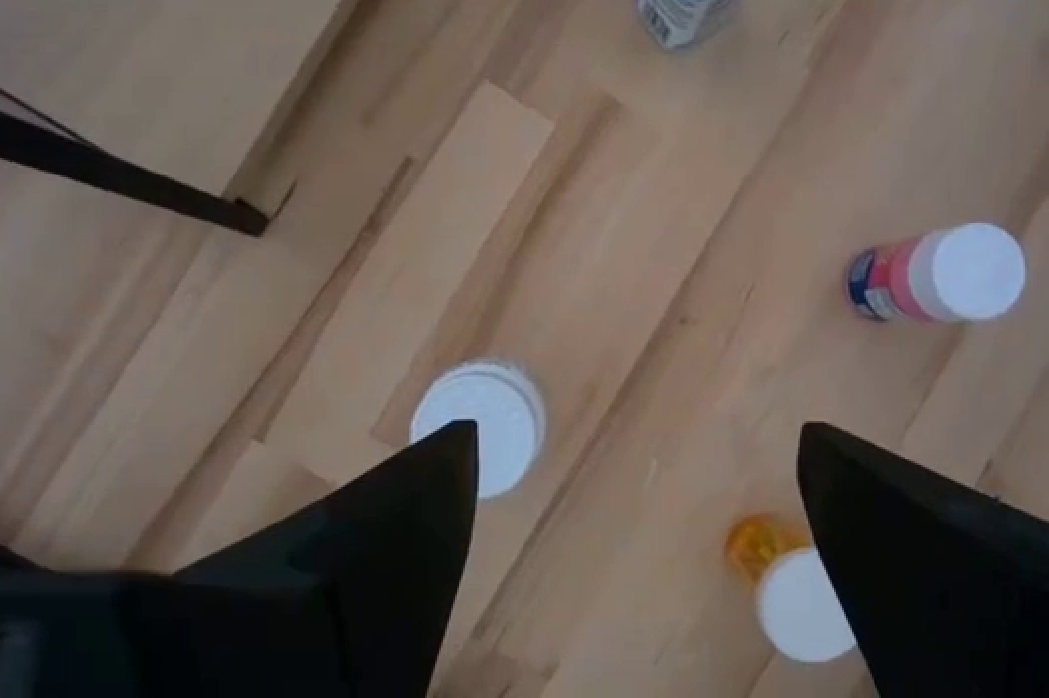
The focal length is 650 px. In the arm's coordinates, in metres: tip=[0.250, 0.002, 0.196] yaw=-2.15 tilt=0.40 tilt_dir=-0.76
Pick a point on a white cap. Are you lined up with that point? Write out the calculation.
White cap: at (487, 391)
Spot straight below the gripper: (580, 404)
Gap right in the image ≈ -0.038 m
Gap up in the image ≈ 0.009 m
Image right, in the arm's axes = (cos(yaw), sin(yaw)) = (cos(-2.15), sin(-2.15)) = (-0.547, -0.837)
Image up, in the arm's axes = (-sin(yaw), cos(yaw)) = (0.837, -0.547)
Move = gap right × image right + gap up × image up = -0.038 × (-0.547, -0.837) + 0.009 × (0.837, -0.547) = (0.028, 0.027) m
New position = tip + move = (0.250, 0.002) + (0.028, 0.027) = (0.278, 0.029) m
Length of the move = √(0.028² + 0.027²) = 0.039 m
Lined up (within 0.02 m)? 0.039 ≥ 0.02, so no
